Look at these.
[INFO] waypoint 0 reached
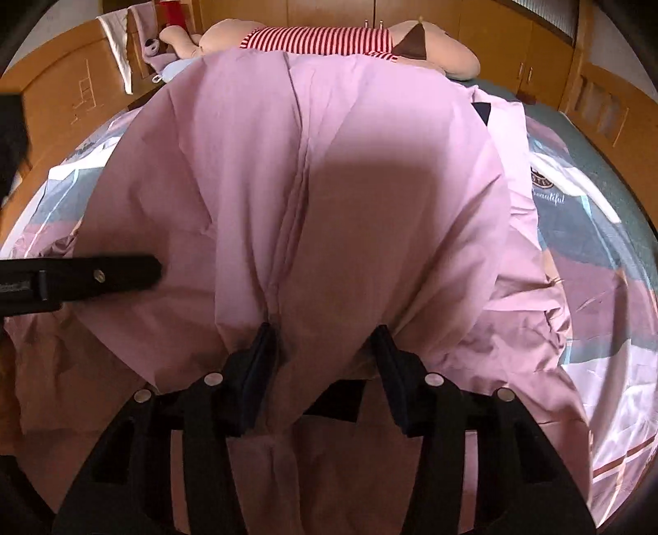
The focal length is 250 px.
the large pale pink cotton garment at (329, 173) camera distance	11.7 cm
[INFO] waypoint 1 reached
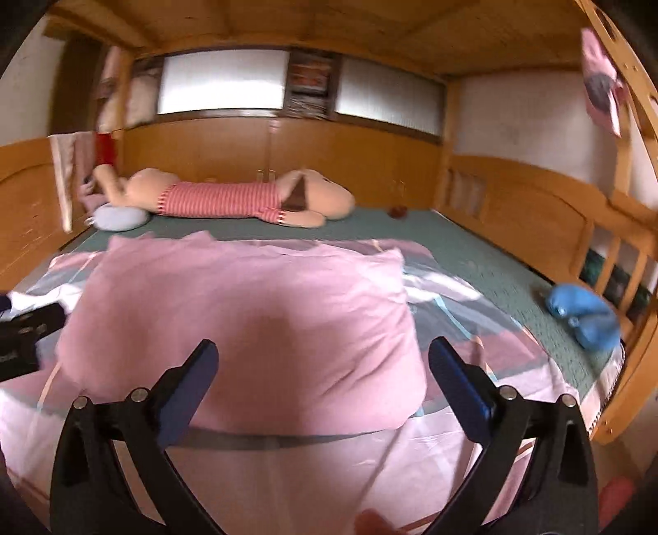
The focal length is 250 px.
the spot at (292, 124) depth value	115.0 cm
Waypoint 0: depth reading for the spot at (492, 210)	11.7 cm
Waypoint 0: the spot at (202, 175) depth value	13.1 cm
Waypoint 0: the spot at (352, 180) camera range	11.4 cm
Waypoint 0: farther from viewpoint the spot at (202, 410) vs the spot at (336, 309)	the spot at (336, 309)
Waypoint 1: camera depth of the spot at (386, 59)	102.2 cm
